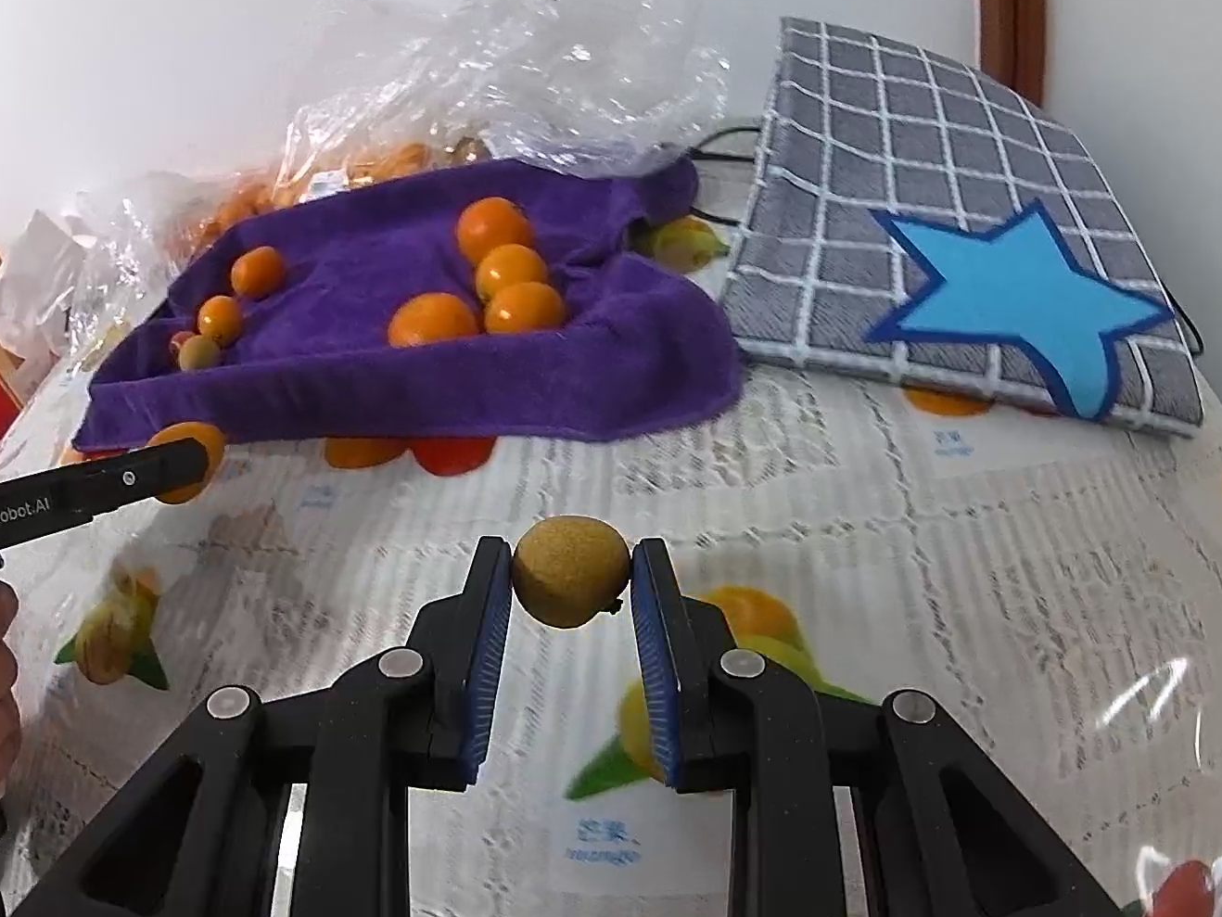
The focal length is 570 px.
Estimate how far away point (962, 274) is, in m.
0.208
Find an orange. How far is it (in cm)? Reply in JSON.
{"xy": [521, 308], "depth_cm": 23.3}
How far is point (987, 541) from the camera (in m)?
0.145
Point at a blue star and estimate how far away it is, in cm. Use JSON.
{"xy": [1015, 286], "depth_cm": 19.3}
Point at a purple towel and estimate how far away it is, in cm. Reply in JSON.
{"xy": [644, 350], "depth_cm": 19.7}
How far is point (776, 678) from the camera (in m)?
0.071
